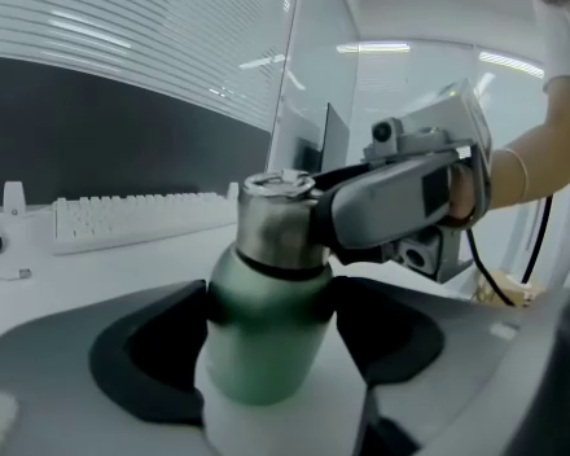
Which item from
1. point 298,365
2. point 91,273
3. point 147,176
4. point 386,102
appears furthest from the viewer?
point 386,102

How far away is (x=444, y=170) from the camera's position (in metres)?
0.082

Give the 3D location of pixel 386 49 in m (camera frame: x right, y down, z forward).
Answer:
(1.051, -1.645, 1.294)

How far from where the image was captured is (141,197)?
1.030ft

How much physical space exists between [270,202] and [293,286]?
3.9 cm

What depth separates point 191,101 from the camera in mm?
373

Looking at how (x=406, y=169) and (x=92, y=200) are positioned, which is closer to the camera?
(x=406, y=169)

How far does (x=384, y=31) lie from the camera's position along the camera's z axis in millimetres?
1187

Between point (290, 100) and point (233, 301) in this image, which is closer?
point (233, 301)

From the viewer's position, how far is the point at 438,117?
0.349 feet

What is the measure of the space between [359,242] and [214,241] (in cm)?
27.1

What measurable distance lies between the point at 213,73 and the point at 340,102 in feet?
3.883

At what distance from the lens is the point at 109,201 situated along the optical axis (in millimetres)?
256

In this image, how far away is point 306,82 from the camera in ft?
2.570

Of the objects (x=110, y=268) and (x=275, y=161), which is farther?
(x=275, y=161)

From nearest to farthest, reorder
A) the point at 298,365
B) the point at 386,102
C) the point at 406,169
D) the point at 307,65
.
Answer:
the point at 406,169 → the point at 298,365 → the point at 307,65 → the point at 386,102

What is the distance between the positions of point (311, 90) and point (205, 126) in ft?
2.388

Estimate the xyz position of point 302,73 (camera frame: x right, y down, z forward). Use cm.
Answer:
(9.9, -71.6, 73.2)

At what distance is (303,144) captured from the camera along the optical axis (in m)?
0.967

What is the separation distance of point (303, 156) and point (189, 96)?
73.1 cm

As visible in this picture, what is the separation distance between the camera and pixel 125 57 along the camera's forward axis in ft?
0.685

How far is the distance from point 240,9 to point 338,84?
3.396 feet

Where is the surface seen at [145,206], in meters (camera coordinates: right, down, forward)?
(-0.244, -0.029, 0.293)
